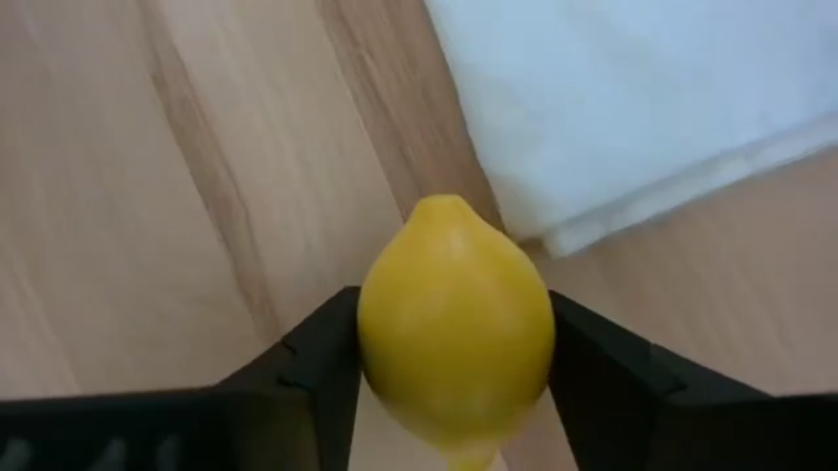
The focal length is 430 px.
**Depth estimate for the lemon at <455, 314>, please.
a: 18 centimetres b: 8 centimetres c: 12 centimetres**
b

